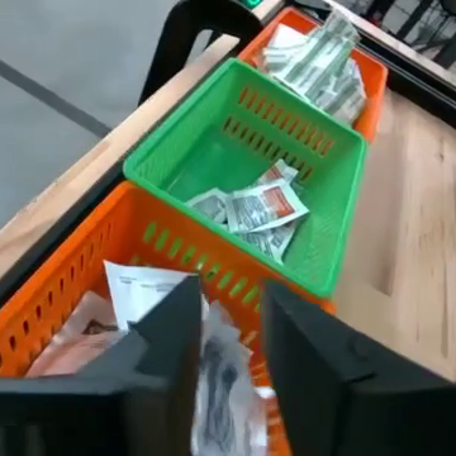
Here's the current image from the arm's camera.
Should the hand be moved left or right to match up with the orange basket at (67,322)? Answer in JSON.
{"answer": "left"}
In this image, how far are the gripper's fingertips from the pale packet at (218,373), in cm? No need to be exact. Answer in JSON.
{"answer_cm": 5}
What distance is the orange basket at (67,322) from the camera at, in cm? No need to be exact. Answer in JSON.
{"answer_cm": 18}
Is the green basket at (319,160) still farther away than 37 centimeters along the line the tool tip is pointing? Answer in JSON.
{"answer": false}
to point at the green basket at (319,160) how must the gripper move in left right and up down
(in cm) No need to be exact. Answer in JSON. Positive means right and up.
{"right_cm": 7, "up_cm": 0}
